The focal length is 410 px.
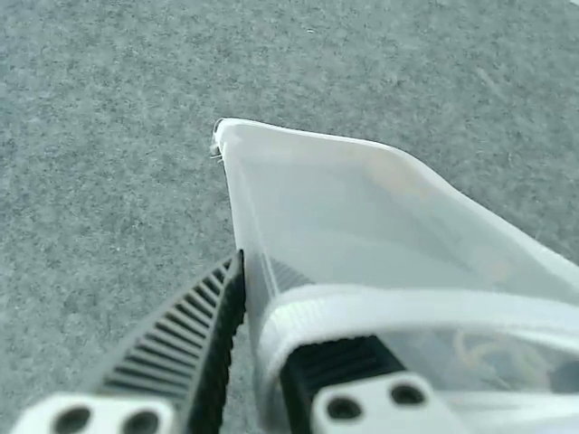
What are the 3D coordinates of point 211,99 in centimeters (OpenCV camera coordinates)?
(-5.4, -8.4, 28.8)

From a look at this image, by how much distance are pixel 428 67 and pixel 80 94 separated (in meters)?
0.255

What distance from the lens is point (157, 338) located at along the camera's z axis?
95 mm

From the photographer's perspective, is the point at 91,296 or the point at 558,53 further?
the point at 558,53

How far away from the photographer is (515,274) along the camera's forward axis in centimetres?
26.6

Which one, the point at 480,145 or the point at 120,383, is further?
the point at 480,145

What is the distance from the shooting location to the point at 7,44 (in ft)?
0.920

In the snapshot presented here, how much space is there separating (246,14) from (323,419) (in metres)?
0.311

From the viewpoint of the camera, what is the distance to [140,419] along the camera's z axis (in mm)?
71

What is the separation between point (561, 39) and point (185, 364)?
1.349 ft

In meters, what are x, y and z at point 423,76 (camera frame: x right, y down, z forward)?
(0.105, -0.111, 0.318)

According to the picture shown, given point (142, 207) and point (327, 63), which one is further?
point (327, 63)

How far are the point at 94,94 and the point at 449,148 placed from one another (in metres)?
0.253

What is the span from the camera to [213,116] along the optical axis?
0.932 feet

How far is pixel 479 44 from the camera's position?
33.5 cm

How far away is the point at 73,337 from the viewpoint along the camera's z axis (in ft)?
0.765

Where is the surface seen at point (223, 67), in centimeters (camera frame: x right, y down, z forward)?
(-4.7, -11.0, 29.6)

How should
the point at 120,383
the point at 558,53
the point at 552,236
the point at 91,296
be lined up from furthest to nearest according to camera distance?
the point at 558,53, the point at 552,236, the point at 91,296, the point at 120,383

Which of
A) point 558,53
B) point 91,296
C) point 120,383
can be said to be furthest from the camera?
point 558,53

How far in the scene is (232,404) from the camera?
0.767 feet

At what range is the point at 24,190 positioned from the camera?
254 millimetres

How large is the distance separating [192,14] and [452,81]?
0.675 feet

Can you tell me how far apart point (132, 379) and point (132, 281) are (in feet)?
0.572
